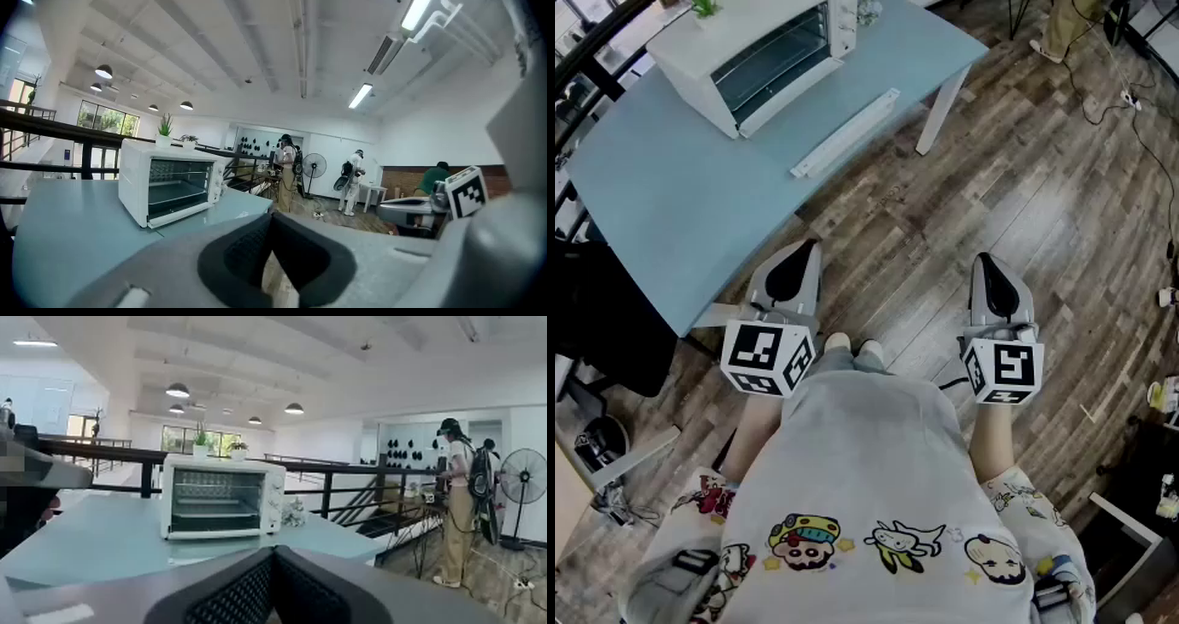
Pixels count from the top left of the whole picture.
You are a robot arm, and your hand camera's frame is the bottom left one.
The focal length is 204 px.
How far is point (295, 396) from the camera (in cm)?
624.2
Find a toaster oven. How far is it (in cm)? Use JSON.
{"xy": [219, 496], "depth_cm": 88.2}
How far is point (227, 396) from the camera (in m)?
5.93
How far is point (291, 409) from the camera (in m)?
5.29
